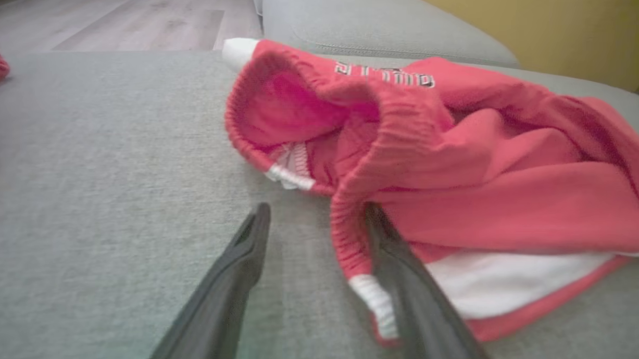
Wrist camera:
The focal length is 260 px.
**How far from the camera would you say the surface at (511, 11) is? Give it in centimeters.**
Approximately 66.9 centimeters.

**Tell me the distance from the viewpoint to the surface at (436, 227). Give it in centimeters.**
Approximately 10.6 centimeters.

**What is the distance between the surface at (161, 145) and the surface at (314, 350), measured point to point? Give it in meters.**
Approximately 0.128 meters.

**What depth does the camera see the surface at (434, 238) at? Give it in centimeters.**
Approximately 10.3 centimeters.

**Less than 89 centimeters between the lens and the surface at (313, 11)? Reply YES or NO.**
YES.

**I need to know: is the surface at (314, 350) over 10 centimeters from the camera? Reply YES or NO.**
NO.

